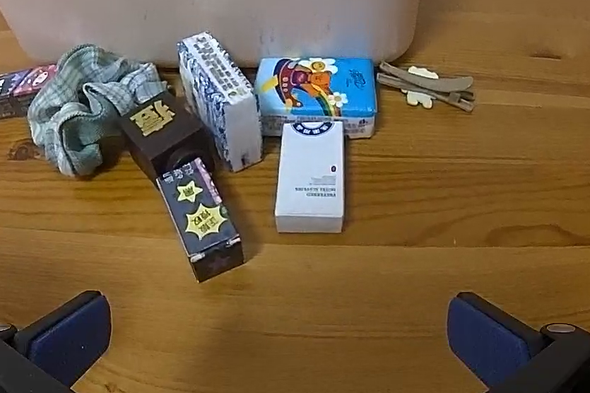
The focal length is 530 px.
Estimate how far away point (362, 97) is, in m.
0.276
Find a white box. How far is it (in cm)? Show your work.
Position in the image: (311, 165)
Edge pixels: (278, 176), (343, 176)
Size in pixels = 343 - 278 = 65 px
Physical size ~ 3.1 cm
Distance = focal length * physical size / size in pixels = 530 * 3.1 / 65 = 25.3 cm
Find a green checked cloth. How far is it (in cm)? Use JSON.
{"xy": [75, 110], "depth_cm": 25.5}
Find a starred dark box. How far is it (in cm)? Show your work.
Position in the image: (213, 244)
Edge pixels: (176, 229), (226, 208)
Size in pixels = sqrt((226 - 176)**2 + (229 - 208)**2) = 54 px
Physical size ~ 2.4 cm
Distance = focal length * physical size / size in pixels = 530 * 2.4 / 54 = 23.6 cm
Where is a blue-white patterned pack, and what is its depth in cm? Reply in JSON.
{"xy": [217, 91], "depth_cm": 25.2}
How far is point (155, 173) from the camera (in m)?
0.256
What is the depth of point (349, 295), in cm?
22.9
